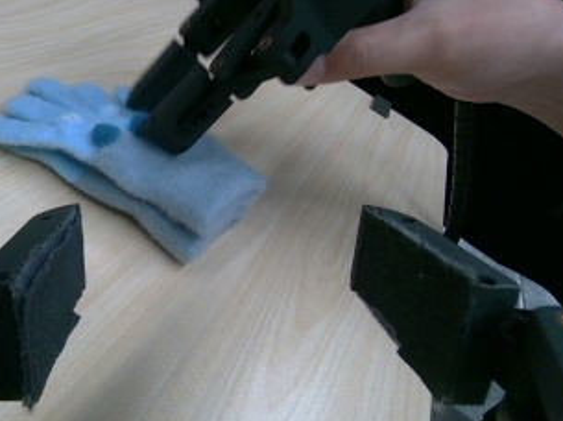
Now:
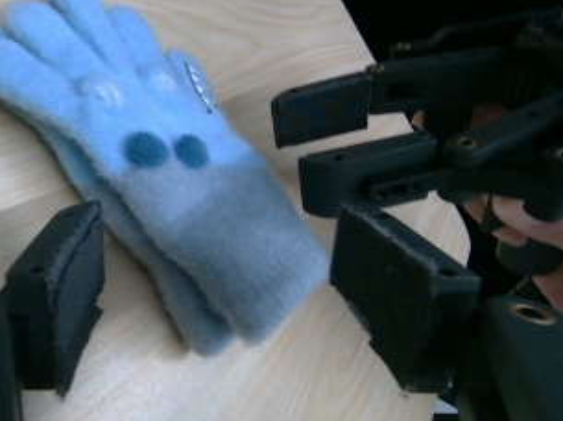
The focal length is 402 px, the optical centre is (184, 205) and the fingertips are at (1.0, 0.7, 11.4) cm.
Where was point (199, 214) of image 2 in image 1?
[153, 165]
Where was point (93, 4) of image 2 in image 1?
[57, 86]
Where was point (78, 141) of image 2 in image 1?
[61, 147]
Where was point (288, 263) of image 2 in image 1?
[221, 180]
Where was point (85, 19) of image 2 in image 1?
[53, 93]
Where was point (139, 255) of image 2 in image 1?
[123, 212]
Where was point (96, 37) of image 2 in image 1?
[60, 99]
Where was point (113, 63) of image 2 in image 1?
[75, 109]
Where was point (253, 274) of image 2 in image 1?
[193, 189]
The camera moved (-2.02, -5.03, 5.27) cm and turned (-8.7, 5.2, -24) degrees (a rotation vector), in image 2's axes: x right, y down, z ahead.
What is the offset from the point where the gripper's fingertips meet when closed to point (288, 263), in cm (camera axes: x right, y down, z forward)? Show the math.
Match in image 1: (221, 180)
Lens distortion: small
With the camera's turn undone = (221, 180) rotated by (8.7, -5.2, 24) degrees = (206, 130)
Disparity in y = 130 − 263 = -133 px
Pixels from centre = 130 − 205 = -75 px
Depth = (focal length × move down − pixels from centre × move ahead) ÷ disparity = (402 × (-5.03) − (-75) × 5.27) ÷ (-133) = (-2022.06 − (-395.25)) ÷ (-133) = -1626.81 ÷ (-133) = 12.2 cm
Right of the camera = (x − centre x) × depth ÷ focal length = (288 − 184) × 12.2 ÷ 402 = 3.2 cm
Down from the camera = (y − centre y) × depth ÷ focal length = (263 − 205) × 12.2 ÷ 402 = 1.8 cm
Offset = (right, down, depth) − fingertips = (3.2, 1.8, 12.2) − (1.0, 0.7, 11.4) = (2.2, 1.1, 0.8) cm
Between the fingers? maybe
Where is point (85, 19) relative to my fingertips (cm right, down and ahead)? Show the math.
Match in image 1: (53, 93)
Lens distortion: small
With the camera's turn undone = (53, 93) rotated by (8.7, -5.2, 24) degrees = (79, -36)
Disparity in y = -36 − 19 = -55 px
Pixels from centre = -36 − 205 = -241 px
Depth = (focal length × move down − pixels from centre × move ahead) ÷ disparity = (402 × (-5.03) − (-241) × 5.27) ÷ (-55) = (-2022.06 − (-1270.07)) ÷ (-55) = -751.99 ÷ (-55) = 13.7 cm
Right of the camera = (x − centre x) × depth ÷ focal length = (85 − 184) × 13.7 ÷ 402 = -3.4 cm
Down from the camera = (y − centre y) × depth ÷ focal length = (19 − 205) × 13.7 ÷ 402 = -6.3 cm
Offset = (right, down, depth) − fingertips = (-3.4, -6.3, 13.7) − (1.0, 0.7, 11.4) = (-4.4, -7.0, 2.3) cm
Between the fingers? no
